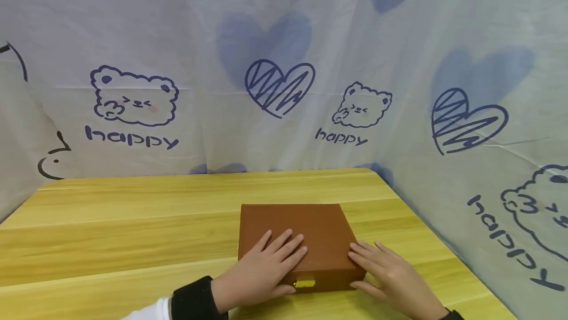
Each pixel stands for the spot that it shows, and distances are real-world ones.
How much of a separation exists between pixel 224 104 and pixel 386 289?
54.5 centimetres

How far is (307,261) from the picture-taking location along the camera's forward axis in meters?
0.389

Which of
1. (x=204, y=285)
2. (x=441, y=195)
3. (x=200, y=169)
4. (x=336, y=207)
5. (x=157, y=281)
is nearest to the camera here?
(x=204, y=285)

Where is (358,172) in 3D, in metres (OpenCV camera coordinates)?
(0.268, 0.048, 0.824)

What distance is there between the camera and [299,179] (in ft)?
2.336

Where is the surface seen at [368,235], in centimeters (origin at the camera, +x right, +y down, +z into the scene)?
(21.0, 21.0, 56.6)

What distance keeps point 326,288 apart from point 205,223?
302 millimetres

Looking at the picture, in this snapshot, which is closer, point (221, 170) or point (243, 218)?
point (243, 218)

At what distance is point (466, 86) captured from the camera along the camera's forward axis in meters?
0.508

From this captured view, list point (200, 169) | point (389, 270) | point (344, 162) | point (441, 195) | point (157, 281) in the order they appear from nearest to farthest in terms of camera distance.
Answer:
point (389, 270), point (157, 281), point (441, 195), point (200, 169), point (344, 162)

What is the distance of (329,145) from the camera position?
76.2 centimetres

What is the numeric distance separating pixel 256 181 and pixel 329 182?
0.234m

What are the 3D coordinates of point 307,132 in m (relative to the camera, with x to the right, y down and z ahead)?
(0.067, -0.096, 0.694)

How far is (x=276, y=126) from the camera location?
658 millimetres

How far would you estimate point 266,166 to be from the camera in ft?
2.477

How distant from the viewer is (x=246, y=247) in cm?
39.7

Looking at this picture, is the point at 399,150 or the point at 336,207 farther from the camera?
the point at 399,150

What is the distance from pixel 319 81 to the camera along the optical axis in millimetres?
599

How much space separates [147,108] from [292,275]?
1.730ft

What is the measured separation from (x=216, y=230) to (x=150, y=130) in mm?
337

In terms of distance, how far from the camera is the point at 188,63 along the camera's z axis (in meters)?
0.500

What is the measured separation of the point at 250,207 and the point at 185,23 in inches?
17.33
